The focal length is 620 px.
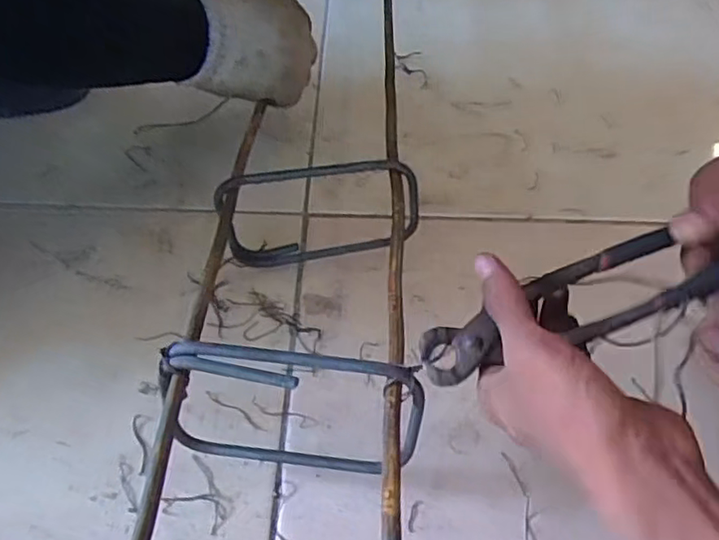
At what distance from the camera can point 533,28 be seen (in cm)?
78.3

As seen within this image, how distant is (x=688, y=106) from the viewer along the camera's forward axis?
2.139 feet

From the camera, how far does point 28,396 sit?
0.399 metres

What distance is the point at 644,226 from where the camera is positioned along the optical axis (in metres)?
0.536

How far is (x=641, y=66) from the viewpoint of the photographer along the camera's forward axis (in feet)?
2.319

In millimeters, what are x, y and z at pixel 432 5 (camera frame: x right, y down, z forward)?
(92, -335, 781)

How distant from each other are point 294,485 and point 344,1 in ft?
1.928

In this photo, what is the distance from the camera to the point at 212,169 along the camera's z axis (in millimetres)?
547

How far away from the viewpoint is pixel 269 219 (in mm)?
517

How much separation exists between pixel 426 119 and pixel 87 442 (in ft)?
1.360

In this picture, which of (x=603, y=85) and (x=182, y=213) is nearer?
(x=182, y=213)

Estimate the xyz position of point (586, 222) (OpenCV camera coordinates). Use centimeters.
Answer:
(19.6, -4.1, 53.4)

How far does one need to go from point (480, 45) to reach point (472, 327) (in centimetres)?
50.5

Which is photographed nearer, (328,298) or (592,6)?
(328,298)

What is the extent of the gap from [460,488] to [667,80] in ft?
1.788

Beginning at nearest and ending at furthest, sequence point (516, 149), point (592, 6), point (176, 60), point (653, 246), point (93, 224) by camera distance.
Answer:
point (653, 246), point (176, 60), point (93, 224), point (516, 149), point (592, 6)

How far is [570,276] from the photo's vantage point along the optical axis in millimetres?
315

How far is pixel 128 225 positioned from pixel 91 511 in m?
0.233

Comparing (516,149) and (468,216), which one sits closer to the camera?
(468,216)

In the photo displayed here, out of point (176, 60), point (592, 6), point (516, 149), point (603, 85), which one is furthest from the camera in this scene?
point (592, 6)

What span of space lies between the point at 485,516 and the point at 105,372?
262mm

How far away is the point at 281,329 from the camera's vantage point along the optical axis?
0.443 m

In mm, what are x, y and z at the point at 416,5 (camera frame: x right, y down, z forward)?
(71, -329, 768)
